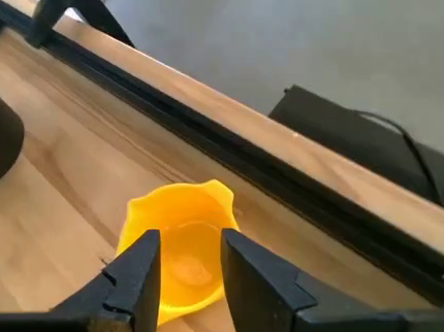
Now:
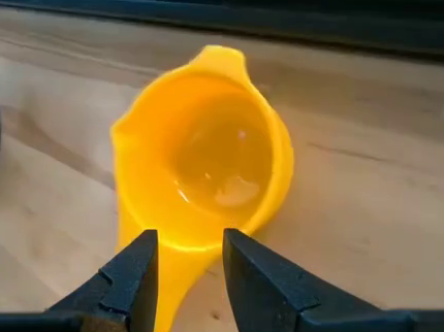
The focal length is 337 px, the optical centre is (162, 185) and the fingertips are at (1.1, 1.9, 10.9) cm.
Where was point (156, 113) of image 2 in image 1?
[162, 202]
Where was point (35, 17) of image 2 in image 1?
[85, 80]
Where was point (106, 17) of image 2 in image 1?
[143, 113]
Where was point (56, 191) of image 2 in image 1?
[51, 219]
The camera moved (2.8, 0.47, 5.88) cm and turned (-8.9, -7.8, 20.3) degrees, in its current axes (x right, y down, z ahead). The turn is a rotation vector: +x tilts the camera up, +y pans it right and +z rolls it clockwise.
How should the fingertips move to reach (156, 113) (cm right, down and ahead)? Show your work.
In image 1: (162, 202)
Lens distortion: small
Corrected for the turn = (162, 202) rotated by (8.9, 7.8, -20.3) degrees = (204, 141)
Disparity in x = 204 - 156 = 48 px
Pixels from centre = 204 - 162 = 42 px
Depth = (focal length · move right - pixels from centre · move ahead) / disparity = (337 · 2.8 - 42 · 5.88) / 48 = (943.6 - 246.96) / 48 = 696.64 / 48 = 14.5 cm
Right of the camera = (x - centre x) · depth / focal length = (156 - 162) · 14.5 / 337 = -0.3 cm
Down from the camera = (y - centre y) · depth / focal length = (113 - 185) · 14.5 / 337 = -3.1 cm
From the fingertips = (right, down, depth) - fingertips = (-0.3, -3.1, 14.5) - (1.1, 1.9, 10.9) = (-1.4, -5.0, 3.6) cm
Between the fingers? no
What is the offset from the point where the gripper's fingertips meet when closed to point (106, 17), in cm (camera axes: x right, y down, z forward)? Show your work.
In image 1: (143, 113)
Lens distortion: small
Corrected for the turn = (143, 113) rotated by (8.9, 7.8, -20.3) degrees = (154, 61)
Disparity in x = 154 - 106 = 48 px
Pixels from centre = 154 - 162 = -8 px
Depth = (focal length · move right - pixels from centre · move ahead) / disparity = (337 · 2.8 - (-8) · 5.88) / 48 = (943.6 - (-47.04)) / 48 = 990.64 / 48 = 20.6 cm
Right of the camera = (x - centre x) · depth / focal length = (106 - 162) · 20.6 / 337 = -3.4 cm
Down from the camera = (y - centre y) · depth / focal length = (17 - 185) · 20.6 / 337 = -10.3 cm
From the fingertips = (right, down, depth) - fingertips = (-3.4, -10.3, 20.6) - (1.1, 1.9, 10.9) = (-4.5, -12.2, 9.7) cm
Between the fingers? no
